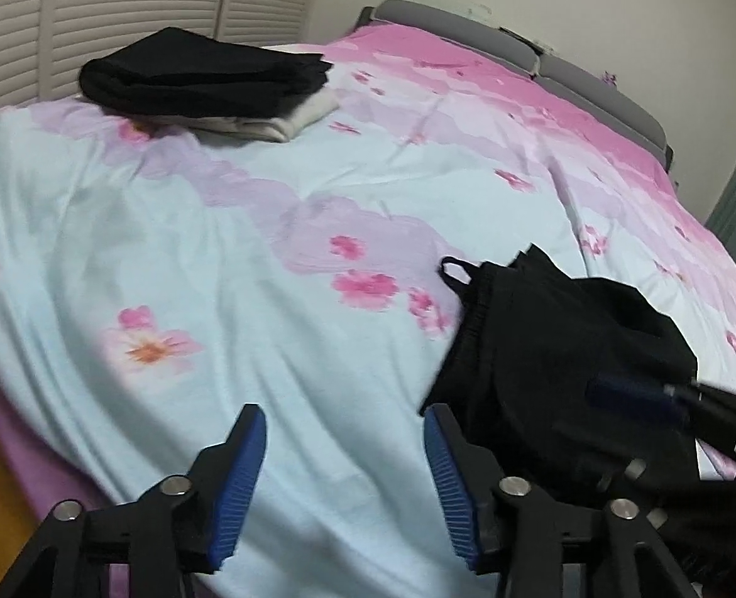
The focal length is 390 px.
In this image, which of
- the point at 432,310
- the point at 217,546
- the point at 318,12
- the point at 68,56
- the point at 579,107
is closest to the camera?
the point at 217,546

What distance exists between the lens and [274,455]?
17.5 cm

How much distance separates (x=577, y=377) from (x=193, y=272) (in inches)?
10.56

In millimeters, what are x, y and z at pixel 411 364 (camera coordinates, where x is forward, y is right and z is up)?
(223, 26, -38)

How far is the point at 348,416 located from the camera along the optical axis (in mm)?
191

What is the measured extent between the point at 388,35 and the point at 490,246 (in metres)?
1.40

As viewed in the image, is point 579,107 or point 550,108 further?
point 579,107

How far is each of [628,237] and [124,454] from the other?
0.65 meters

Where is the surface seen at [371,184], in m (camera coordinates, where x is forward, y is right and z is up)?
(0.398, 0.005, 0.122)

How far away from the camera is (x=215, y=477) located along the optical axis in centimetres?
7.6

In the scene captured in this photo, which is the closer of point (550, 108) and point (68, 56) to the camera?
point (68, 56)

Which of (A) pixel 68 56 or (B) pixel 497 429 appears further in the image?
(A) pixel 68 56

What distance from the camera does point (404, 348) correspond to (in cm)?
22.9

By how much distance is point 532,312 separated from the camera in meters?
0.26

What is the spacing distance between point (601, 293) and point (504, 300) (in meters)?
0.14

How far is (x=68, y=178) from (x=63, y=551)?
1.167ft

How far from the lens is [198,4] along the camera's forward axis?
1.07m

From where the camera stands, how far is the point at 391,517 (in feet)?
0.55

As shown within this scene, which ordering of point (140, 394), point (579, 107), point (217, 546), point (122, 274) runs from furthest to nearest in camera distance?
1. point (579, 107)
2. point (122, 274)
3. point (140, 394)
4. point (217, 546)

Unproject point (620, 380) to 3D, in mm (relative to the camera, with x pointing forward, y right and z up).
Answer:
(169, 134, -41)

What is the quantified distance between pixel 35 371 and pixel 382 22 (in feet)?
6.93

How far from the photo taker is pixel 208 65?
380 mm

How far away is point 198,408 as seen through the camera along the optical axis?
17.8cm
